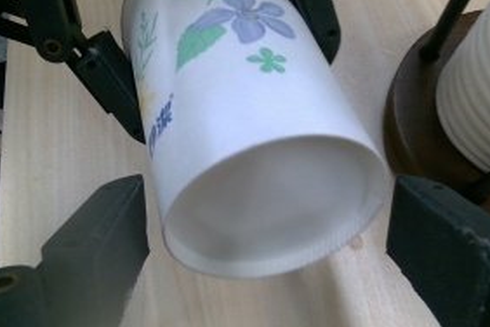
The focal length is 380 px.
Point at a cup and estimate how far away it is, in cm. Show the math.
Pixel: (270, 171)
Opposite edges: (145, 134), (341, 92)
Apparent size = √((341 - 145)² + (134 - 92)²) = 200 px
Actual size ≈ 4.7 cm
Distance from the camera = focal length · actual size / apparent size = 380 · 4.7 / 200 = 8.9 cm
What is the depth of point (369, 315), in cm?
14.0
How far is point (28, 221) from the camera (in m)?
0.165
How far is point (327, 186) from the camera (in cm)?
9.0
